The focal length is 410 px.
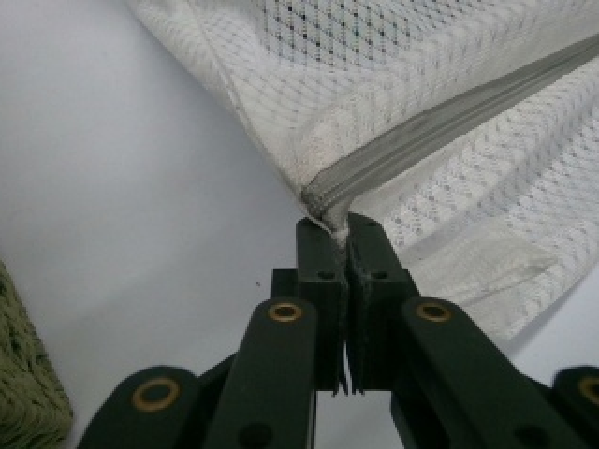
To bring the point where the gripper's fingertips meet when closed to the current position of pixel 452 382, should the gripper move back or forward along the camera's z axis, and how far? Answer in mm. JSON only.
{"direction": "back", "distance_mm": 59}

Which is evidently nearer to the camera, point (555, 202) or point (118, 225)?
point (118, 225)

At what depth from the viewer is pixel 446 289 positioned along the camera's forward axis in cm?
17.6

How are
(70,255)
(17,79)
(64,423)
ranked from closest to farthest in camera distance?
(64,423)
(70,255)
(17,79)

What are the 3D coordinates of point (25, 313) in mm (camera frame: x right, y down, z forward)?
(-101, 33, 148)

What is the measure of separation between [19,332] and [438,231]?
0.163 m

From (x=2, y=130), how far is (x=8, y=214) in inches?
2.05

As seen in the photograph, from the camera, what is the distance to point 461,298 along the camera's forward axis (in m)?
0.175

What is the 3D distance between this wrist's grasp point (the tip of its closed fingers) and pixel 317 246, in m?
0.021

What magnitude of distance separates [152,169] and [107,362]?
90 millimetres

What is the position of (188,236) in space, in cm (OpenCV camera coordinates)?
(-4.9, 0.5, 17.8)

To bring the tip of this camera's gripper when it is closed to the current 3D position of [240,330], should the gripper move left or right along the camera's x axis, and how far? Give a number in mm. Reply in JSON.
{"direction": "left", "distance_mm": 31}

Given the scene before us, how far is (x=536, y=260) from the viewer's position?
18.5cm

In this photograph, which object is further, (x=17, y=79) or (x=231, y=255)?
(x=17, y=79)

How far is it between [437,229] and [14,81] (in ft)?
0.754

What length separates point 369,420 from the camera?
0.485 ft

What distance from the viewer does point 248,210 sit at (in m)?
0.189

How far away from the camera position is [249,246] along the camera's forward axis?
179mm

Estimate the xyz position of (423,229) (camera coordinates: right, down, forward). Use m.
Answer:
(0.053, 0.002, 0.174)

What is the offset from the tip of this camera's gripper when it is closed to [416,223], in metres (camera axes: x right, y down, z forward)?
(0.042, -0.008, 0.060)

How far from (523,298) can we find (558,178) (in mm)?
75

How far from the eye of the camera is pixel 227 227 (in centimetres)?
18.3

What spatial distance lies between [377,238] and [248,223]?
10.1 centimetres

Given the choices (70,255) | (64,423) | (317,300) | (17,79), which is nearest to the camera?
(317,300)

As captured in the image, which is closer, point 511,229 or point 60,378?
point 60,378

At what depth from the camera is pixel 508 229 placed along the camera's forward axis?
0.638ft

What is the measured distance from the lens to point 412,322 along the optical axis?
6.8cm
